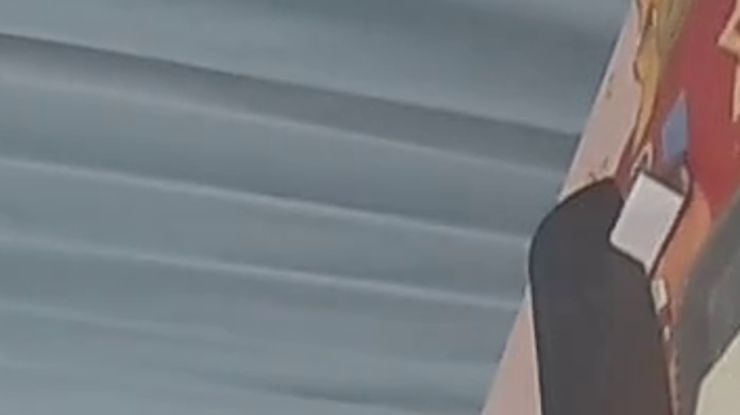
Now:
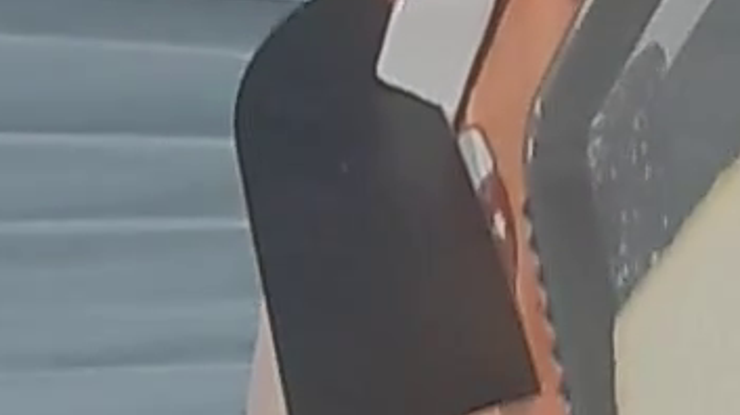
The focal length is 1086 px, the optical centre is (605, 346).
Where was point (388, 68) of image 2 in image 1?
[618, 238]
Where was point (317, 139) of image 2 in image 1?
[575, 273]
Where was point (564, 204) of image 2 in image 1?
[693, 327]
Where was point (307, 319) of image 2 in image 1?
[556, 367]
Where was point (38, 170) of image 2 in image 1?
[310, 231]
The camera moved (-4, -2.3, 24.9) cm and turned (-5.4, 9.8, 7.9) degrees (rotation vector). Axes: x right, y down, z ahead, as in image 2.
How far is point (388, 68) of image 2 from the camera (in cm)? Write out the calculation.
In image 1: (618, 238)
Lens distortion: too large to triangulate
Estimated depth ≈ 31.4 cm
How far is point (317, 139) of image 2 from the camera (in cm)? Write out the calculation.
In image 1: (575, 273)
Lens distortion: too large to triangulate
Estimated depth ≈ 30.4 cm
